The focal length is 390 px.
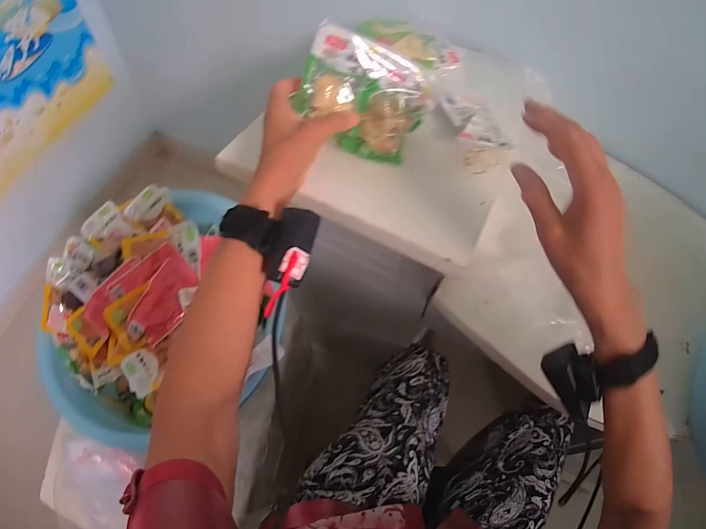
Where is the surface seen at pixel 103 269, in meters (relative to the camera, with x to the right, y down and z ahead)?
(-0.423, 0.009, 0.564)

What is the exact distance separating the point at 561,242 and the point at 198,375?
0.936 feet

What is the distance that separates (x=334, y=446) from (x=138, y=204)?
0.54 m

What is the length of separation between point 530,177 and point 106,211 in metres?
0.66

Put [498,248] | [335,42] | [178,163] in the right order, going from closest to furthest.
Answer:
[335,42]
[498,248]
[178,163]

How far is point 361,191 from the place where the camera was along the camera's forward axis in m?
0.42

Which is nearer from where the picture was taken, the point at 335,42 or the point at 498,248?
the point at 335,42

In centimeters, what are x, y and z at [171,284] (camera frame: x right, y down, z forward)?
(-26.7, 3.1, 53.0)

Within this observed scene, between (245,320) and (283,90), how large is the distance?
0.26 meters

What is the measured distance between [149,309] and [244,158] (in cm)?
25.8

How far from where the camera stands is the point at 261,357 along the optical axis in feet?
1.59

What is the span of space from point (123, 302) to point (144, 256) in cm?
8.3

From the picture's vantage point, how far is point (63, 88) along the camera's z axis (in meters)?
0.98

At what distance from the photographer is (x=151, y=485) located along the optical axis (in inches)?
7.79

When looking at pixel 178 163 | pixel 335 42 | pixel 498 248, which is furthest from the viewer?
pixel 178 163

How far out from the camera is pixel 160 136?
1493 millimetres

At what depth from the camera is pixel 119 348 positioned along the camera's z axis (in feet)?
1.65

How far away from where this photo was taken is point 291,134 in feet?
1.21

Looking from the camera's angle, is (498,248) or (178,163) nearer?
(498,248)

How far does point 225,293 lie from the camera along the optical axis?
30.4 cm

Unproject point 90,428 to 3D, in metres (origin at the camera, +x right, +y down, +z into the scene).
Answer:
(-0.427, 0.278, 0.493)

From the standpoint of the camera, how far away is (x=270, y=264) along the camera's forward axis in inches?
13.15
